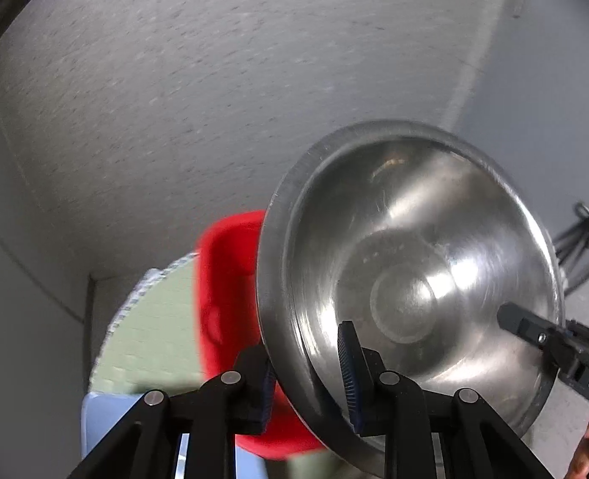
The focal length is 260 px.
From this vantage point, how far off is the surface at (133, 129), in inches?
About 24.7 inches from the camera.
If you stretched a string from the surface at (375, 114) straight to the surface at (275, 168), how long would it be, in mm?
Estimated: 408 millimeters.
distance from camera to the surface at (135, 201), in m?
It's 0.840 meters away.
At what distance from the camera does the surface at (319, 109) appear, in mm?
The depth is 762 millimeters.
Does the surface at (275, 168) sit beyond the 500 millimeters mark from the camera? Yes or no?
yes
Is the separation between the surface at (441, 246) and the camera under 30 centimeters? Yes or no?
yes
